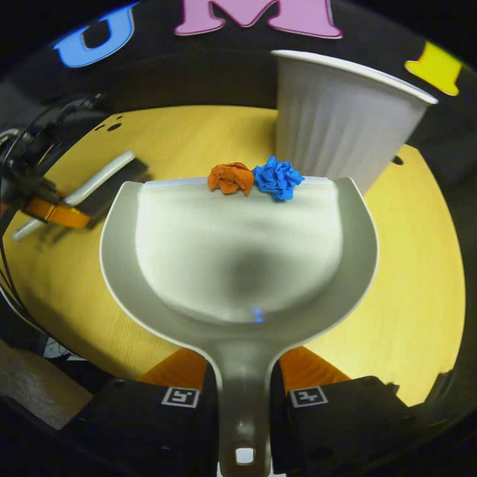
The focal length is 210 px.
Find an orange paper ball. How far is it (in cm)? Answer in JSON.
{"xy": [230, 177], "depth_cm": 16.9}
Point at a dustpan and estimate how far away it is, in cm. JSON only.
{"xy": [242, 265], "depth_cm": 16.6}
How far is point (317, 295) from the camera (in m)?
0.153
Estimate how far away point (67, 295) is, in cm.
21.5
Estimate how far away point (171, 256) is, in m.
0.170
